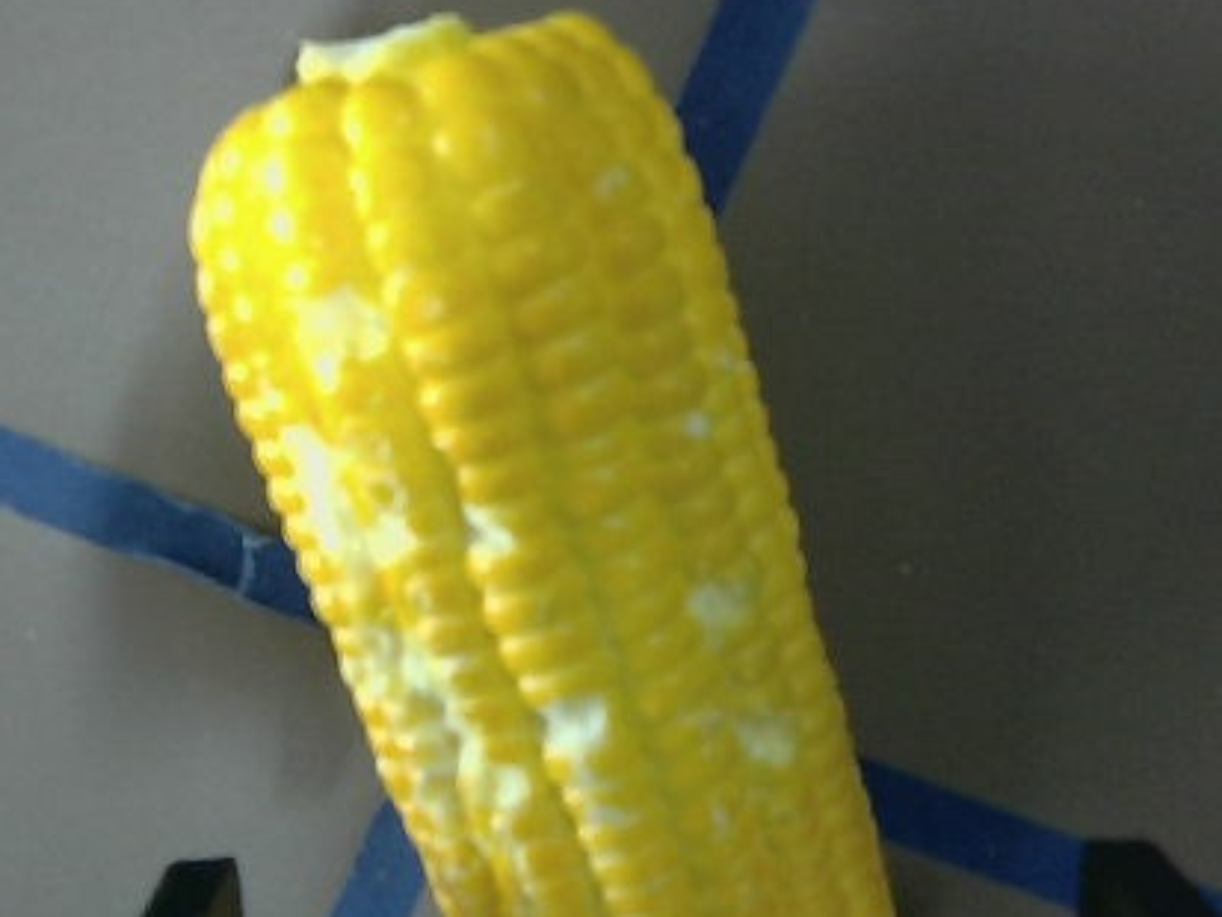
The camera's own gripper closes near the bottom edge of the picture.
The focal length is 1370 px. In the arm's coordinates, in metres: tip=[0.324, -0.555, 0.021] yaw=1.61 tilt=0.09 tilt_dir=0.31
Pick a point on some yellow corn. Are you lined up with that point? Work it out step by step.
Yellow corn: at (471, 317)
Going straight down, the gripper lands at: (650, 881)
Offset right in the image ≈ -0.018 m
Offset up in the image ≈ 0.072 m
Image right, in the arm's axes = (cos(yaw), sin(yaw)) = (cos(1.61), sin(1.61)) = (-0.039, 0.999)
Image up, in the arm's axes = (-sin(yaw), cos(yaw)) = (-0.999, -0.039)
Move = offset right × image right + offset up × image up = -0.018 × (-0.039, 0.999) + 0.072 × (-0.999, -0.039) = (-0.071, -0.021) m
New position = tip + move = (0.324, -0.555) + (-0.071, -0.021) = (0.253, -0.576) m
Distance to move = √((-0.071)² + (-0.021)²) = 0.074 m
Lined up (within 0.02 m)? 0.074 ≥ 0.02, so no
